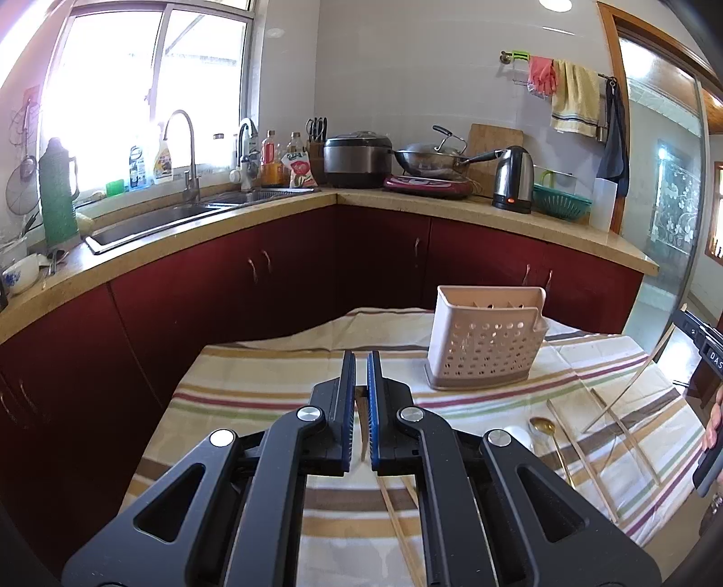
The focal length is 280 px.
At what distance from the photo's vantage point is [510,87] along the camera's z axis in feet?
2.916

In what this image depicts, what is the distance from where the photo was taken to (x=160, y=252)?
17.36 inches

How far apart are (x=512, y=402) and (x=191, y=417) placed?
0.467 metres

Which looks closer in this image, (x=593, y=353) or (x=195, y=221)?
(x=593, y=353)

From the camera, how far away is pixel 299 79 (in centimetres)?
125.4

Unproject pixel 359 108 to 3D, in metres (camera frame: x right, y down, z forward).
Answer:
(-0.011, -1.024, 1.313)

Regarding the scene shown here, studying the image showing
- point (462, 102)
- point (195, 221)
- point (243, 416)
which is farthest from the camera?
point (462, 102)

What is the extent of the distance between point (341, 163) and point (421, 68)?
2.413 feet

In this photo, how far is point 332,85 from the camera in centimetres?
132.5

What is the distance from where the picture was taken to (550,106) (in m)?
0.829

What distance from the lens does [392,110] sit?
1.237 meters

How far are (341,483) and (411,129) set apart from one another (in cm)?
145.5

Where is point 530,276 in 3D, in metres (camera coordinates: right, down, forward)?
(0.495, -0.045, 0.711)

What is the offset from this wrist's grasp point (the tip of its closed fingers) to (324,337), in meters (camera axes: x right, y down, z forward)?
(-0.074, 0.056, 0.414)

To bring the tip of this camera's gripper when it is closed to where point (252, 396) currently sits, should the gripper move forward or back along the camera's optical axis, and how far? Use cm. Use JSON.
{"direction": "forward", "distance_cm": 23.1}

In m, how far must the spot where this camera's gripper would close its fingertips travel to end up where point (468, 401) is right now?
0.305

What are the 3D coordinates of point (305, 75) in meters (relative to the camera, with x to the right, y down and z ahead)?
(-0.337, -1.296, 1.277)

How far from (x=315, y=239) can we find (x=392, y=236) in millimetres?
258

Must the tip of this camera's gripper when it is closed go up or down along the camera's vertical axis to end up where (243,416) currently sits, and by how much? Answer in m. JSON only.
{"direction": "down", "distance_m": 0.135}

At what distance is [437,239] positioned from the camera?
2.729 feet

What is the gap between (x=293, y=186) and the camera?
3.516 ft

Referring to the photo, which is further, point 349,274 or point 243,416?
point 349,274

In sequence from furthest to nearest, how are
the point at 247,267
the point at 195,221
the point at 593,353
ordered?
the point at 247,267 > the point at 195,221 > the point at 593,353

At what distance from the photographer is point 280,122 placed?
1.270 m

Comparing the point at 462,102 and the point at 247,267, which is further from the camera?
the point at 462,102

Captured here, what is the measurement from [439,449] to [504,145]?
1333 millimetres

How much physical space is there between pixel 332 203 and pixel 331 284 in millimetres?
311
